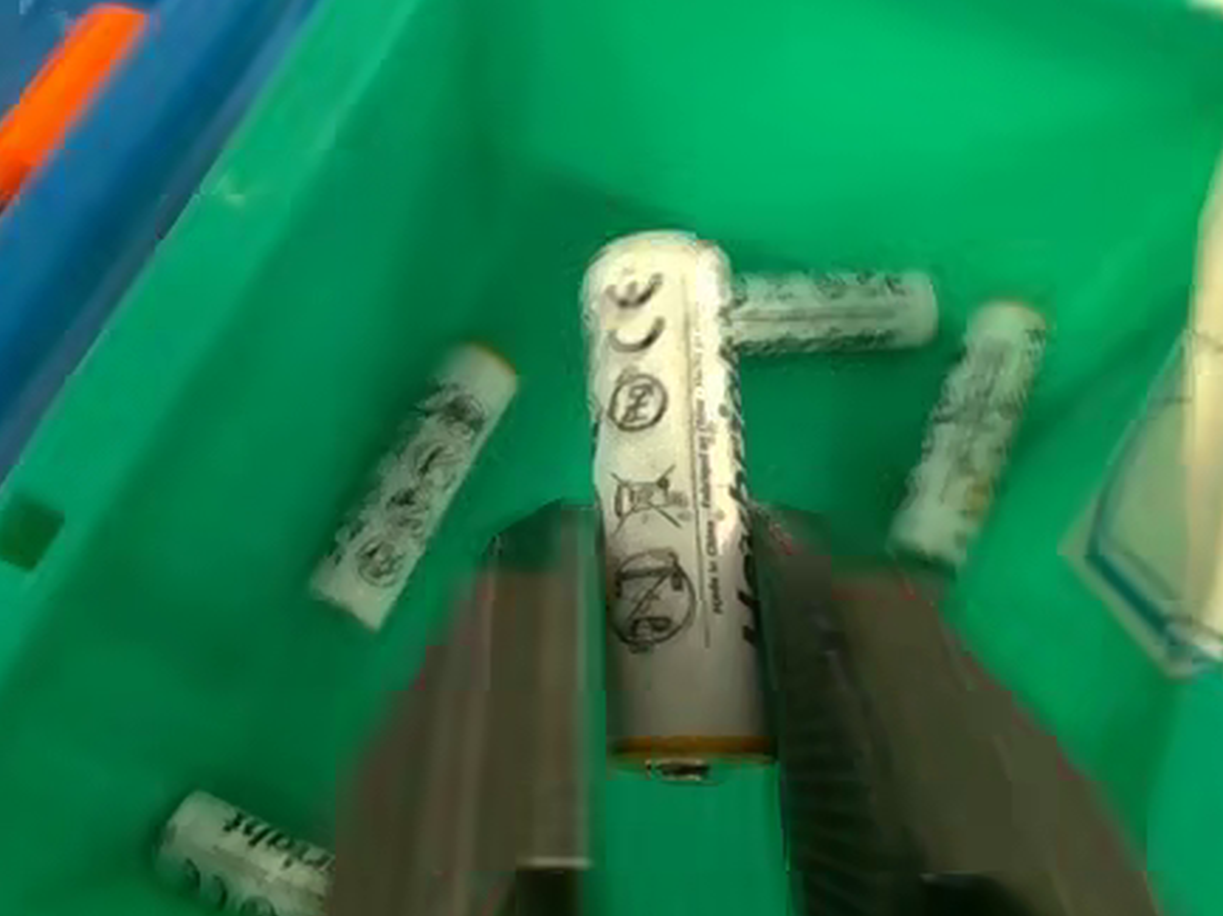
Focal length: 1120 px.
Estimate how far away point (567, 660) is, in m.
0.070
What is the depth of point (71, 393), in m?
0.112
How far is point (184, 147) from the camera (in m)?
0.156
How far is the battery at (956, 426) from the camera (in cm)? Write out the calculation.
True size ≈ 1.3 cm
Opposite edges: (929, 417), (1006, 444)
Apparent size = sqrt((1006 - 929)^2 + (444 - 417)^2) = 82 px
Depth = focal length * true size / apparent size = 1120 * 1.3 / 82 = 17.8 cm
